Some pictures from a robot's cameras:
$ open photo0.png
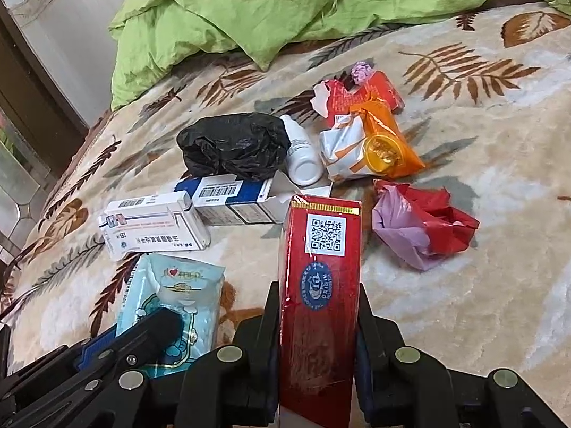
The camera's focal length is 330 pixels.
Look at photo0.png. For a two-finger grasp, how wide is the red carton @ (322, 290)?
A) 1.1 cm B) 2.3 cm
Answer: B
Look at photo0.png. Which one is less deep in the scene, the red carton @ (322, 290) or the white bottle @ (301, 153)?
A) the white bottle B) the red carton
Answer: B
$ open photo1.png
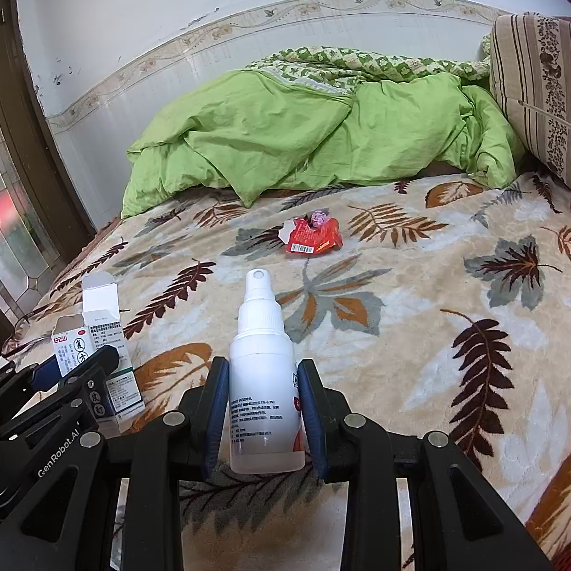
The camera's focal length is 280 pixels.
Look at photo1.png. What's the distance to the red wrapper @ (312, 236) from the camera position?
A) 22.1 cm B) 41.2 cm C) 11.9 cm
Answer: B
